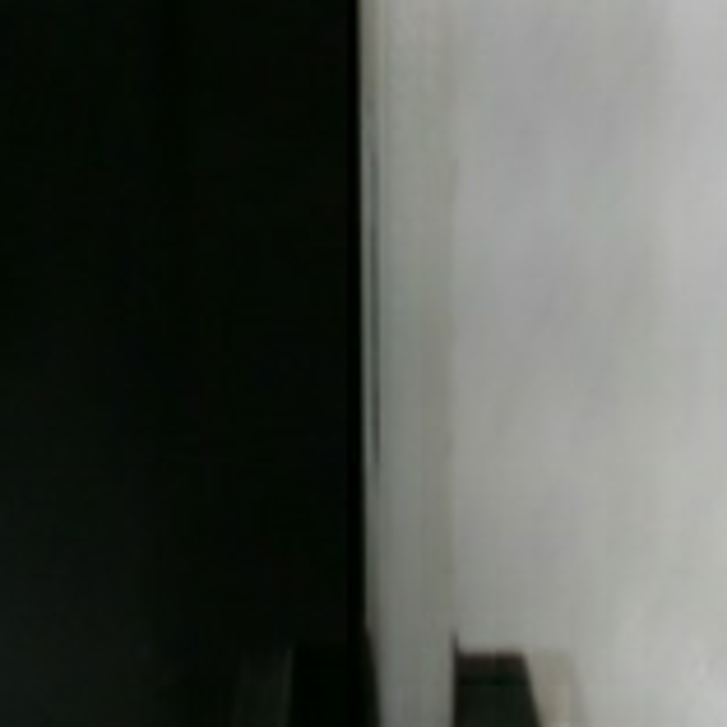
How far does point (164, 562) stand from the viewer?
9.6cm

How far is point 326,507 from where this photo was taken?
10.0 cm

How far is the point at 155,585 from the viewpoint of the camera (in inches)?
3.80

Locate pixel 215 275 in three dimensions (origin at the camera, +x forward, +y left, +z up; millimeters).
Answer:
(92, 19, 6)

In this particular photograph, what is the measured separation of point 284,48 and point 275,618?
42mm

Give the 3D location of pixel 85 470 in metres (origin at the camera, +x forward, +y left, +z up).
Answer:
(0.094, 0.036, -0.008)

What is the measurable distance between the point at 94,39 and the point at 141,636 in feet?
0.143

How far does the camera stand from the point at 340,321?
9.8cm

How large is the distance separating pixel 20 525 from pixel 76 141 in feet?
0.094

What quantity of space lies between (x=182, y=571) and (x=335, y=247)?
0.103 ft

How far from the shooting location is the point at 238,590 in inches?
3.85

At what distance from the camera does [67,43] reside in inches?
3.42

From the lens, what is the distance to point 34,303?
0.297 ft

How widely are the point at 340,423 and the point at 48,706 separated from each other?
0.044 metres

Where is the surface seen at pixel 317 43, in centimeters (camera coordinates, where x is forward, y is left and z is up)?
(9.0, 0.6, 2.2)

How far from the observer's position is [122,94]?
0.088m

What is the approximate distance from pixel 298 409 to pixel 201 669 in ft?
0.078

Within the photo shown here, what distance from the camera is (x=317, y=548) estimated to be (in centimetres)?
10.0
